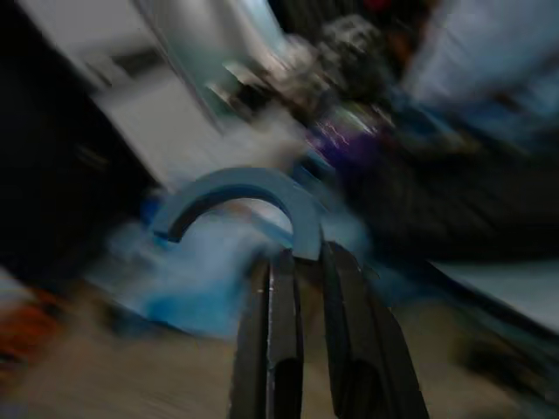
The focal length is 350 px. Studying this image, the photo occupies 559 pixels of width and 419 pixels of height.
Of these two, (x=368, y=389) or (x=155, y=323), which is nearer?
(x=368, y=389)

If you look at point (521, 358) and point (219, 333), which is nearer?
point (521, 358)

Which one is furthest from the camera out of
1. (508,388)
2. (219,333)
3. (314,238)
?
(219,333)

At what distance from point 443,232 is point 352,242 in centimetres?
6.0

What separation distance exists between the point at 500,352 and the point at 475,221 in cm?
6.9

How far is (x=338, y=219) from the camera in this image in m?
0.26

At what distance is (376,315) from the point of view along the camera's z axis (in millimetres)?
77

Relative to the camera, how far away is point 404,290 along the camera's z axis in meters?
0.23

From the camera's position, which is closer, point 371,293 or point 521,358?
point 371,293

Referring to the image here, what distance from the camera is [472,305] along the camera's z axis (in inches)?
8.27

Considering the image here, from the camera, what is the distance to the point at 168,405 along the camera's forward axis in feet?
0.90

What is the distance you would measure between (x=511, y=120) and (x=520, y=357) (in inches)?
7.11

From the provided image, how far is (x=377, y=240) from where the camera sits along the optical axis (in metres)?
0.23

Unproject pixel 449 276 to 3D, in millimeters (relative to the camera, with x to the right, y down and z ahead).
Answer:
(102, 42, 210)

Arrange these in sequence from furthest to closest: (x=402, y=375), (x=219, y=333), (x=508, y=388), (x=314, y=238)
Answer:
(x=219, y=333)
(x=508, y=388)
(x=314, y=238)
(x=402, y=375)

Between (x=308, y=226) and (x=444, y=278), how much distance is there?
149 millimetres

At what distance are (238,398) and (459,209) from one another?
191mm

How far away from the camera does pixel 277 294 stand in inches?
3.17

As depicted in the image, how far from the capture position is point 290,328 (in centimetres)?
7.2

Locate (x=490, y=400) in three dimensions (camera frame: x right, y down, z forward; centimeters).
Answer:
(10.0, 9.3, 16.8)

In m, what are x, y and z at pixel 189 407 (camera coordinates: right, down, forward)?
(-0.066, 0.149, 0.261)

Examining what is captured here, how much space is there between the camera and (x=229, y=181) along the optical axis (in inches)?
4.71
